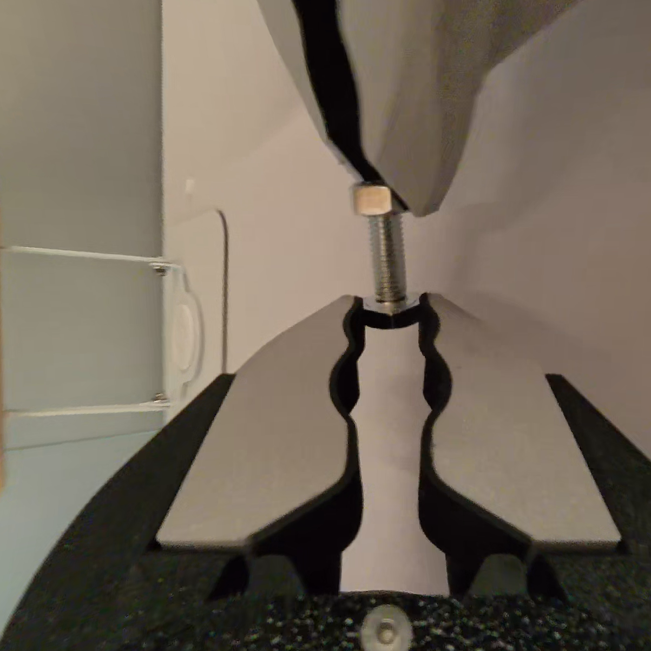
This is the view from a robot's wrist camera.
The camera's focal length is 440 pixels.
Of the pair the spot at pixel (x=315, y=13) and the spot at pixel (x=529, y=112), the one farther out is the spot at pixel (x=529, y=112).
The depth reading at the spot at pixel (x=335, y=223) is 0.235 metres.
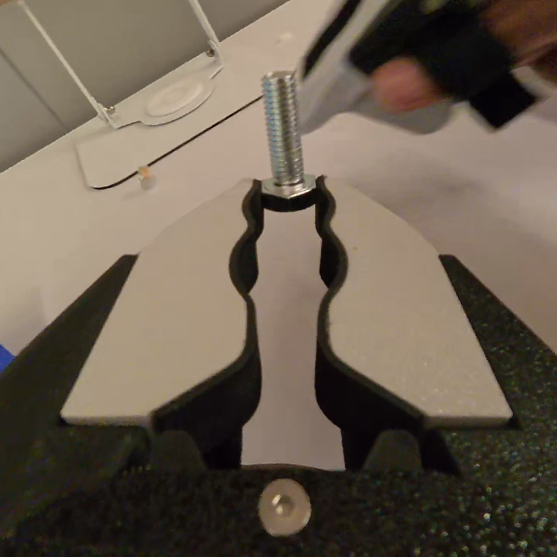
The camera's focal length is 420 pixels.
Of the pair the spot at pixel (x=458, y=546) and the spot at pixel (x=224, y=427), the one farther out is the spot at pixel (x=224, y=427).
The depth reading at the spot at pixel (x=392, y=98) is 0.142 metres.
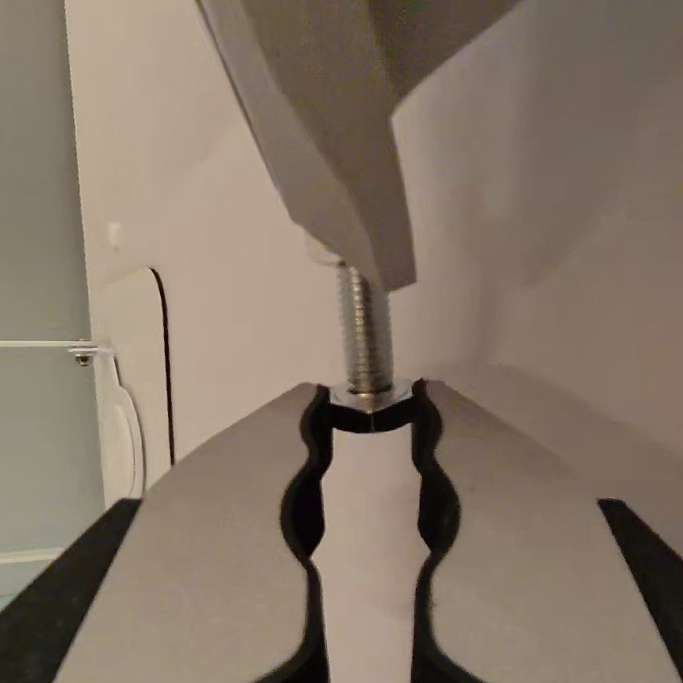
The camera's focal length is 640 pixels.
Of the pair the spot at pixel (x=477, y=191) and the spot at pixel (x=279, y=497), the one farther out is the spot at pixel (x=477, y=191).
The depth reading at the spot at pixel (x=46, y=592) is 0.078 metres.
